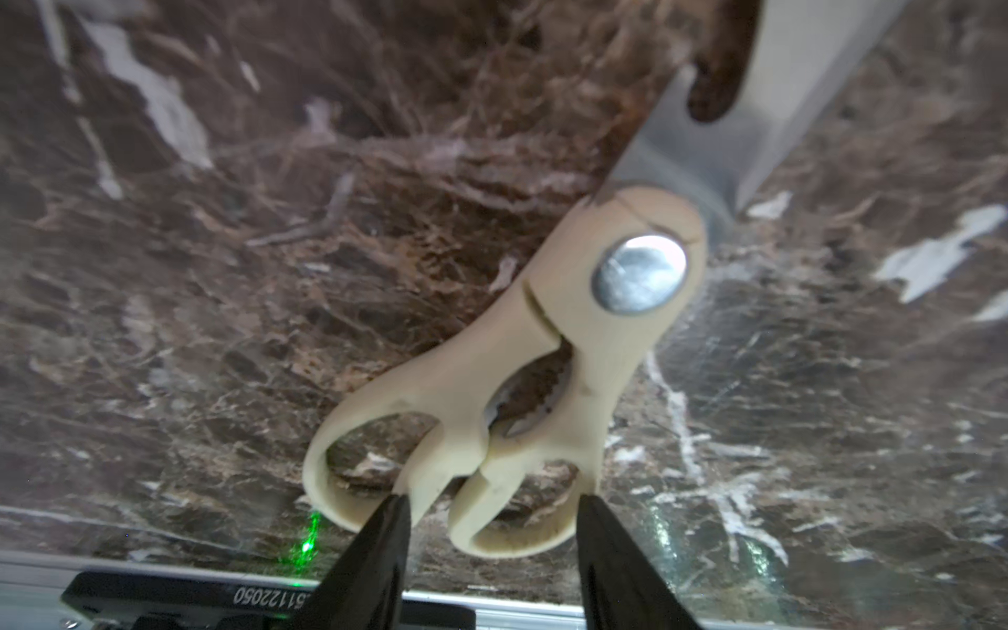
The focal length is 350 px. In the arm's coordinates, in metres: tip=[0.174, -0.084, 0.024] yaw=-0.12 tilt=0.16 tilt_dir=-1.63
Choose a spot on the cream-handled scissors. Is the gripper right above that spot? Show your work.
Cream-handled scissors: pixel (607, 283)
Spot straight below the gripper: (493, 501)
Gap right in the image ≈ 0.019 m
Gap up in the image ≈ 0.067 m
Image right, in the arm's axes = (cos(yaw), sin(yaw)) = (cos(-0.12), sin(-0.12)) = (0.993, -0.120)
Image up, in the arm's axes = (-sin(yaw), cos(yaw)) = (0.120, 0.993)
Move = gap right × image right + gap up × image up = 0.019 × (0.993, -0.120) + 0.067 × (0.120, 0.993) = (0.027, 0.064) m
New position = tip + move = (0.174, -0.084) + (0.027, 0.064) = (0.201, -0.020) m
Distance to move = √(0.027² + 0.064²) = 0.069 m
Lined up (within 0.02 m)? 0.069 ≥ 0.02, so no
